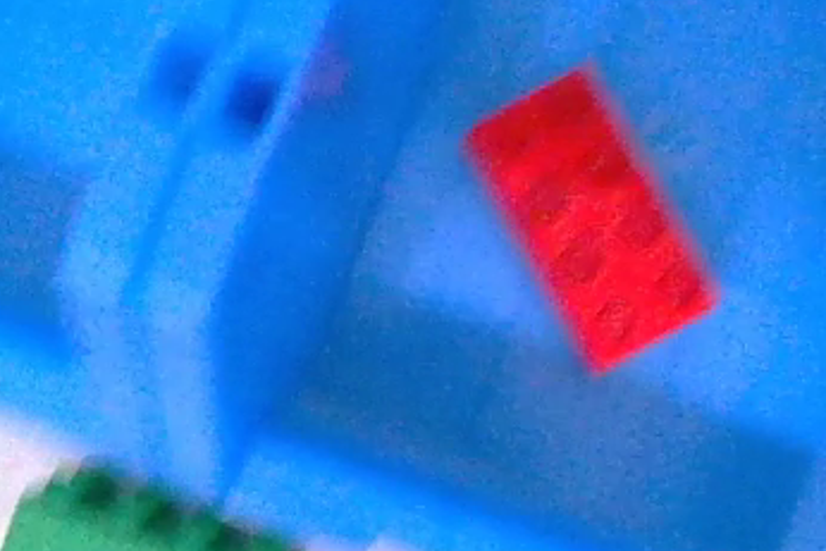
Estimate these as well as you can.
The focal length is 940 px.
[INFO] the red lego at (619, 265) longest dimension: 0.063 m.
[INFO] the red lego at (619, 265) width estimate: 0.033 m.
